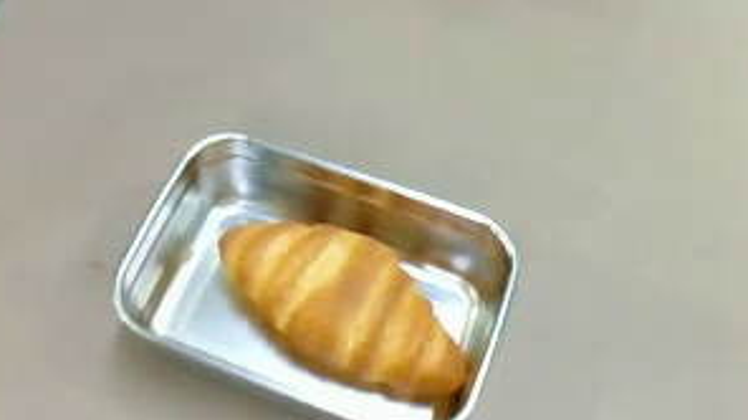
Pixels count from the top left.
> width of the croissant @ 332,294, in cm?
7.3 cm
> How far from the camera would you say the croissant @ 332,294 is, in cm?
45.9 cm
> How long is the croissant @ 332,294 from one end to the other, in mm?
124 mm
